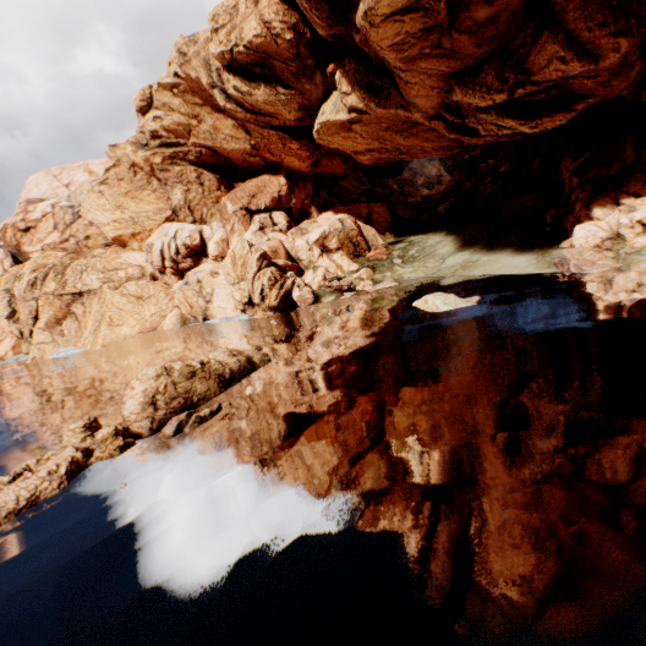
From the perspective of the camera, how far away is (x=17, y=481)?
1603 cm

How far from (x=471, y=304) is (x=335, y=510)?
730 inches

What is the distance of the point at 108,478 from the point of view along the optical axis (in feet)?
51.1

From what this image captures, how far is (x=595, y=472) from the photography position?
954cm

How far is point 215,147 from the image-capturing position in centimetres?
5131

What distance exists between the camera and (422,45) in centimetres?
2311

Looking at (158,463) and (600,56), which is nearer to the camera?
(158,463)

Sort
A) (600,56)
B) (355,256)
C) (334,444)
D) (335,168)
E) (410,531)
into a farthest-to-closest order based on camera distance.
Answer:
(335,168), (355,256), (600,56), (334,444), (410,531)

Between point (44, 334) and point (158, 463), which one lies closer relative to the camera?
point (158, 463)

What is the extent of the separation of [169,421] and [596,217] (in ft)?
105

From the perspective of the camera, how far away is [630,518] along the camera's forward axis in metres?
8.21

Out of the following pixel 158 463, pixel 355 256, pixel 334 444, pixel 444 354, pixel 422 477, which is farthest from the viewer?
pixel 355 256

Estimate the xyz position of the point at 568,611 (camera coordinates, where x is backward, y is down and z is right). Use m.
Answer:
(-6.92, 4.77, 4.08)

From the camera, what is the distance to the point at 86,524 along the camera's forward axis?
1302 centimetres

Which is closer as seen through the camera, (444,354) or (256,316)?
(444,354)

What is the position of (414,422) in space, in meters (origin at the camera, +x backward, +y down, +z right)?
(-13.70, 3.38, 3.11)

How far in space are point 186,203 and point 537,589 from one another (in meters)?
59.6

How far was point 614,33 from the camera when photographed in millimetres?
21129

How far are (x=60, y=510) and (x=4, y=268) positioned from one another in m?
79.3

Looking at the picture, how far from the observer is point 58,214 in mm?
73212

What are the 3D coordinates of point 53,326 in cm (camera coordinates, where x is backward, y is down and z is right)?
(-5634, 34, -3901)

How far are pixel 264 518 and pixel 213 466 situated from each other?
13.4 feet

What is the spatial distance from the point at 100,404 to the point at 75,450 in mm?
9119
